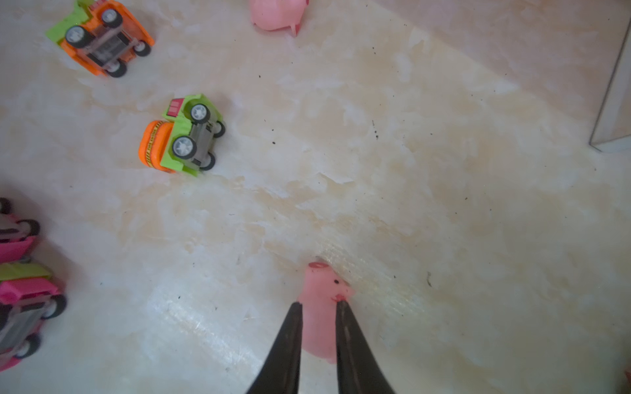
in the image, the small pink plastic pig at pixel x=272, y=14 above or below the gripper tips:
above
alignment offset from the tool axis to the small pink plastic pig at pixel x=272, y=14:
left by 1.2 inches and up by 4.7 inches
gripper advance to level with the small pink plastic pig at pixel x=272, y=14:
5.3 inches
